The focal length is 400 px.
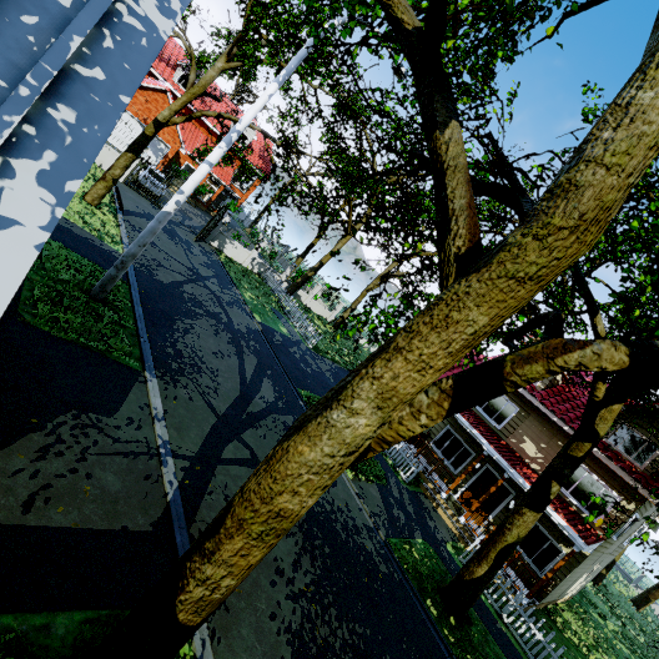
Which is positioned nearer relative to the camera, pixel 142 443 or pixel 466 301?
pixel 466 301

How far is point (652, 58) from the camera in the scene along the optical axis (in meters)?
2.57

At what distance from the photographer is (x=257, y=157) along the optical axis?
39422 millimetres

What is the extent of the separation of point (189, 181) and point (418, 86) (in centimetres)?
762

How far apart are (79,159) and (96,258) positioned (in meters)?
11.5

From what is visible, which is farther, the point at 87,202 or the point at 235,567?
the point at 87,202

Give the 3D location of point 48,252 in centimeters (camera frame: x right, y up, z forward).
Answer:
(-703, 196, 1029)

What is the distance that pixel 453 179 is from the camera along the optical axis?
3.27 m

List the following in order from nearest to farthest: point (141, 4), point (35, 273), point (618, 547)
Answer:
point (141, 4)
point (35, 273)
point (618, 547)

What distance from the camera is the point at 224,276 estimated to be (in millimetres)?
23177

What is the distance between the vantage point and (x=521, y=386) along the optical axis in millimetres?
3255

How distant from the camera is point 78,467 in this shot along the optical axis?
640cm

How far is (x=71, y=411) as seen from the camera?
716cm

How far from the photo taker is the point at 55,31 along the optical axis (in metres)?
2.69

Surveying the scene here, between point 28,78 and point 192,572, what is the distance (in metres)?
3.72

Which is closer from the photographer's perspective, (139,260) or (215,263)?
(139,260)

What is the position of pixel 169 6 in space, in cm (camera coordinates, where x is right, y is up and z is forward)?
(-142, 288, 348)

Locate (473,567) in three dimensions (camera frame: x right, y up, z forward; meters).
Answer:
(4.03, -6.56, 11.25)

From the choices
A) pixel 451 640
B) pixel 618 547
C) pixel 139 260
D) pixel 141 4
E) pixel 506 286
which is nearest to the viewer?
pixel 506 286

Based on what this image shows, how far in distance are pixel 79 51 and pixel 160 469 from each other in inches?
269

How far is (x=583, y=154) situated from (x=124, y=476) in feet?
25.1

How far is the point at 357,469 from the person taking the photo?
14.6 meters

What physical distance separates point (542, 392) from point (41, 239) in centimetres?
1992
